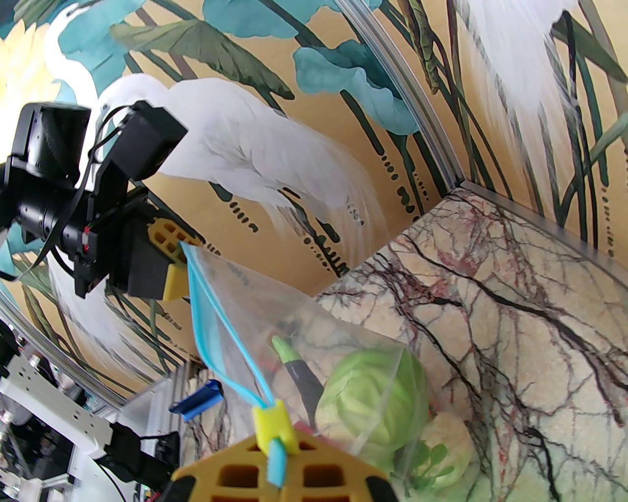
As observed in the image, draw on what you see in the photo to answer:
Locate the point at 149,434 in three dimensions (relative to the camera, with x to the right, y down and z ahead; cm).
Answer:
(-28.9, 39.3, 58.9)

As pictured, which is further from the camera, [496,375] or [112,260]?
[496,375]

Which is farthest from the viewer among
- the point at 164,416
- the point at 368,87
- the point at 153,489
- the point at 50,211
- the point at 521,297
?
the point at 164,416

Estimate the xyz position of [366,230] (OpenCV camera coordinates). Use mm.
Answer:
(169, -47, 655)

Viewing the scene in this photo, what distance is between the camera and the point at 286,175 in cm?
58.6

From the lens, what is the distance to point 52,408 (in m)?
0.324

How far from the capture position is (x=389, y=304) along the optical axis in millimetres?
479

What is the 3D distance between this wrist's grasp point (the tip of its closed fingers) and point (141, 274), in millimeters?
178

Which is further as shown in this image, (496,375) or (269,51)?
(269,51)

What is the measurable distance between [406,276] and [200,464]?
0.483 metres

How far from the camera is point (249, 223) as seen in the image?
61.3cm

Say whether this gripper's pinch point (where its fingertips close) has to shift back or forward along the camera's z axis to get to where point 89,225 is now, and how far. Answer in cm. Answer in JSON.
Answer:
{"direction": "forward", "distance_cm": 11.0}

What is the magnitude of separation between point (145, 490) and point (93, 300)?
421 millimetres

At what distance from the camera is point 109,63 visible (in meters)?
0.445

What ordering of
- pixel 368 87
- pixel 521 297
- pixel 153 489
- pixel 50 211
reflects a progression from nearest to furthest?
pixel 50 211 < pixel 521 297 < pixel 153 489 < pixel 368 87

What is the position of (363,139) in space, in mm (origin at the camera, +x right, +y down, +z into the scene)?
(150, -212, 576)

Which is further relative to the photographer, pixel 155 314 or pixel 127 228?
pixel 155 314

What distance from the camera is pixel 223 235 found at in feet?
2.017

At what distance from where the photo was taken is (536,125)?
0.943 feet

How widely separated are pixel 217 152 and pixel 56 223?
0.372 meters

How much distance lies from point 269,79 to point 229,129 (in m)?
0.113

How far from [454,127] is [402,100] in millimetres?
115

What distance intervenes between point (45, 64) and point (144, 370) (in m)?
0.738

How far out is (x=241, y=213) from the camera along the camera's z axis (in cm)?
60.2

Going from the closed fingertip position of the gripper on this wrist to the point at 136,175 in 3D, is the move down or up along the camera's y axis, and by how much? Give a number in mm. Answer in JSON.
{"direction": "up", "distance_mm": 102}

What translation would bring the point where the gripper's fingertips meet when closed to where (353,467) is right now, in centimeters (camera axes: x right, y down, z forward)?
(1.4, 0.0, -2.8)

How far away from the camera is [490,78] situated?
12.39 inches
